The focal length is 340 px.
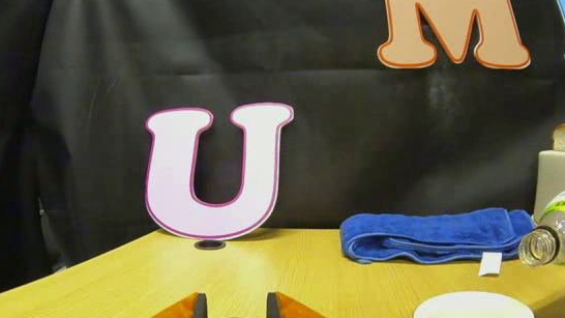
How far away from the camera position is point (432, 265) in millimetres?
422

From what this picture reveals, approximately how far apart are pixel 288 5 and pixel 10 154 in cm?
66.9

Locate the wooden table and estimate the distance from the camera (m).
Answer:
(43, 309), 0.224 m

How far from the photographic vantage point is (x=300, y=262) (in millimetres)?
466

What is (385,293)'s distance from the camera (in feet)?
1.13

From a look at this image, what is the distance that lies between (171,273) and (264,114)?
1.325 feet

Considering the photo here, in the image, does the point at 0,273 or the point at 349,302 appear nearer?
the point at 349,302

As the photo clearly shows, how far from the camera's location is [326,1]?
60.5cm

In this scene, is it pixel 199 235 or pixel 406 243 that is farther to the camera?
pixel 199 235

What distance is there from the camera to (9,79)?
481mm

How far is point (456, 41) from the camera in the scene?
1.819ft

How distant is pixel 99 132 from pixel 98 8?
1.068 ft

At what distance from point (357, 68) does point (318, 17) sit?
14.5cm

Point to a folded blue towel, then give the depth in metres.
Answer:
(436, 235), 0.485 metres

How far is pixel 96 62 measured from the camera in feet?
1.96

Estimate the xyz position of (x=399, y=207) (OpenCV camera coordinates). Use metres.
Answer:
(0.239, 0.112, 0.636)

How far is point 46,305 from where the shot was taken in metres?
0.23

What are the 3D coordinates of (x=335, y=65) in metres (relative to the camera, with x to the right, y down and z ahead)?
(0.109, -0.208, 0.628)

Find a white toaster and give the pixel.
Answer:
(564,172)
